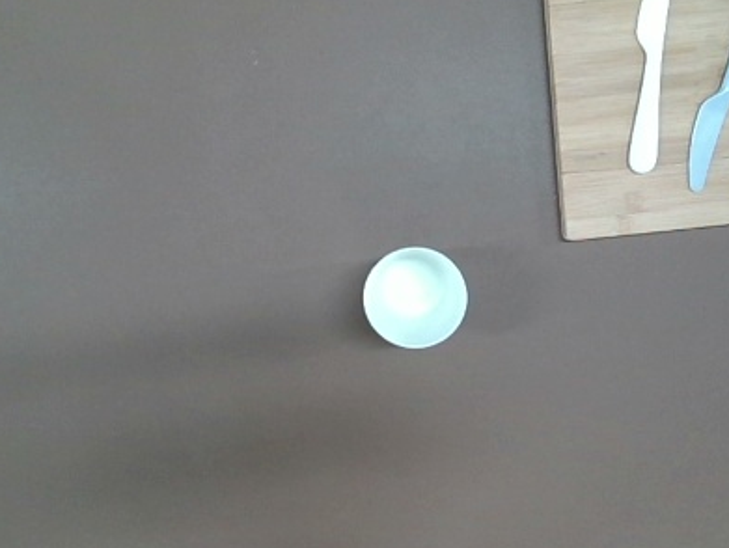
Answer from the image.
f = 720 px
The distance from the camera to the spot at pixel x=371, y=2 is 59.9 cm.
The direct distance between the spot at pixel x=291, y=56 and the spot at pixel x=552, y=81 works out to 21.4 cm.
The distance from the camera to the spot at pixel x=55, y=192 is 62.8 cm.
The estimated distance from the spot at pixel x=371, y=2 to the spot at pixel x=616, y=330 is 34.3 cm.
The spot at pixel x=321, y=377 sits 63.2 cm from the camera.
